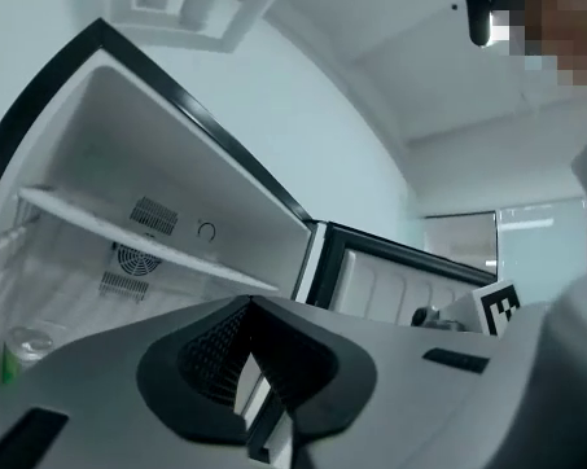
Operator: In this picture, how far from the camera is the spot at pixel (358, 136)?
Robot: 142.2 cm
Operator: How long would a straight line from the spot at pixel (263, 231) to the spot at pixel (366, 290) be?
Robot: 21.8 cm
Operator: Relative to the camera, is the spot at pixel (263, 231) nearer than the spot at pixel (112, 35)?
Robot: No
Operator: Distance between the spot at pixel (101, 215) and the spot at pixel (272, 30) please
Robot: 142.4 cm
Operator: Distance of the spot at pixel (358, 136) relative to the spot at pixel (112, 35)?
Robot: 163.0 cm
